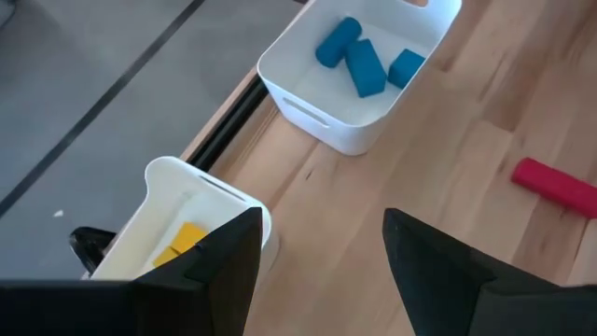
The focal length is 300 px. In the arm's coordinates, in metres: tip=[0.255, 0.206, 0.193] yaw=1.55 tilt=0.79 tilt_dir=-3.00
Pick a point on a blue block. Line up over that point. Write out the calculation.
Blue block: pixel (330, 51)
Where the gripper would land: (346, 277)
Error right in the image ≈ -0.001 m
Error up in the image ≈ 0.262 m
Image right, in the arm's axes = (cos(yaw), sin(yaw)) = (cos(1.55), sin(1.55)) = (0.021, 1.000)
Image up, in the arm's axes = (-sin(yaw), cos(yaw)) = (-1.000, 0.021)
Move = error right × image right + error up × image up = -0.001 × (0.021, 1.000) + 0.262 × (-1.000, 0.021) = (-0.262, 0.005) m
Target = tip + move = (0.255, 0.206) + (-0.262, 0.005) = (-0.007, 0.211) m
Distance to move = √((-0.262)² + 0.005²) = 0.262 m
Already lined up (within 0.02 m)? 0.262 ≥ 0.02, so no
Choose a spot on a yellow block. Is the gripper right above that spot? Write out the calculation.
Yellow block: pixel (191, 233)
Where the gripper would land: (346, 277)
Error right in the image ≈ -0.158 m
Error up in the image ≈ 0.044 m
Image right, in the arm's axes = (cos(yaw), sin(yaw)) = (cos(1.55), sin(1.55)) = (0.021, 1.000)
Image up, in the arm's axes = (-sin(yaw), cos(yaw)) = (-1.000, 0.021)
Move = error right × image right + error up × image up = -0.158 × (0.021, 1.000) + 0.044 × (-1.000, 0.021) = (-0.047, -0.157) m
Target = tip + move = (0.255, 0.206) + (-0.047, -0.157) = (0.208, 0.049) m
Distance to move = √((-0.047)² + (-0.157)²) = 0.164 m
Lined up (within 0.02 m)? 0.164 ≥ 0.02, so no
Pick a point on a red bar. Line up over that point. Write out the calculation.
Red bar: pixel (550, 182)
Where the gripper would land: (346, 277)
Error right in the image ≈ 0.202 m
Error up in the image ≈ 0.082 m
Image right, in the arm's axes = (cos(yaw), sin(yaw)) = (cos(1.55), sin(1.55)) = (0.021, 1.000)
Image up, in the arm's axes = (-sin(yaw), cos(yaw)) = (-1.000, 0.021)
Move = error right × image right + error up × image up = 0.202 × (0.021, 1.000) + 0.082 × (-1.000, 0.021) = (-0.078, 0.204) m
Target = tip + move = (0.255, 0.206) + (-0.078, 0.204) = (0.177, 0.410) m
Distance to move = √((-0.078)² + 0.204²) = 0.218 m
Already lined up (within 0.02 m)? 0.218 ≥ 0.02, so no
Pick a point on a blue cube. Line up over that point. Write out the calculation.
Blue cube: pixel (405, 65)
Where the gripper would land: (346, 277)
Error right in the image ≈ 0.082 m
Error up in the image ≈ 0.225 m
Image right, in the arm's axes = (cos(yaw), sin(yaw)) = (cos(1.55), sin(1.55)) = (0.021, 1.000)
Image up, in the arm's axes = (-sin(yaw), cos(yaw)) = (-1.000, 0.021)
Move = error right × image right + error up × image up = 0.082 × (0.021, 1.000) + 0.225 × (-1.000, 0.021) = (-0.223, 0.087) m
Target = tip + move = (0.255, 0.206) + (-0.223, 0.087) = (0.032, 0.293) m
Distance to move = √((-0.223)² + 0.087²) = 0.239 m
Already lined up (within 0.02 m)? 0.239 ≥ 0.02, so no
